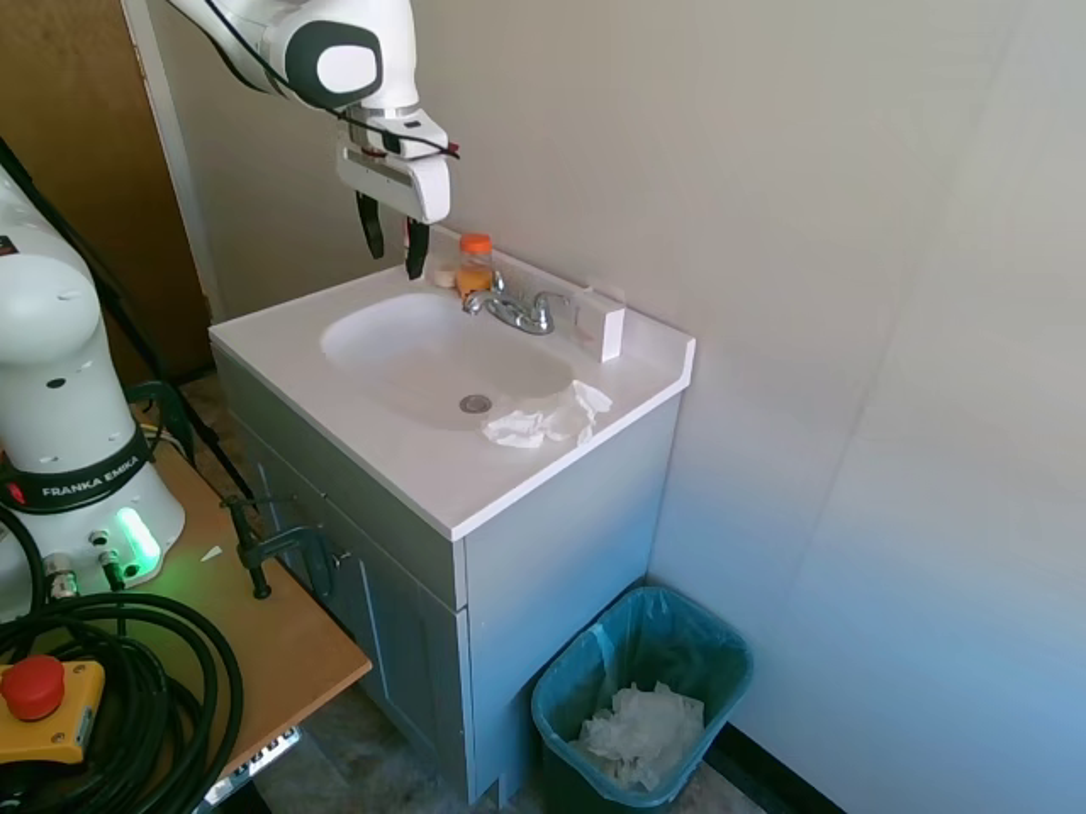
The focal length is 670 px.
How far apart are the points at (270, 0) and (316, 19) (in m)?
0.098
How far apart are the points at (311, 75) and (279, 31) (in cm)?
5.3
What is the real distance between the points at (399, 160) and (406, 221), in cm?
8.8
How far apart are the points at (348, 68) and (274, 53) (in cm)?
7.4
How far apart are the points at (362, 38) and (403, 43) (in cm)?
6.4
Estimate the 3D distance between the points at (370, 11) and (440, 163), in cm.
16.9
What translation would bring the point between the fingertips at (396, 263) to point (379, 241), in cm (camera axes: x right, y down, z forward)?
-2.6, -3.4, 1.0
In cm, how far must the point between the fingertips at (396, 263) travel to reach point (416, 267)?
5.2
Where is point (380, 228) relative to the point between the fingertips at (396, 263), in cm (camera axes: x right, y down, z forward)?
-2.2, -5.1, 0.2
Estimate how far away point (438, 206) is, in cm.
81.6
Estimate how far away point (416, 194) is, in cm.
80.8
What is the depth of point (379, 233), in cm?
94.0
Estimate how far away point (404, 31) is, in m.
0.743
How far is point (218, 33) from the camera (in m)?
0.714
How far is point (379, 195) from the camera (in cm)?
86.5
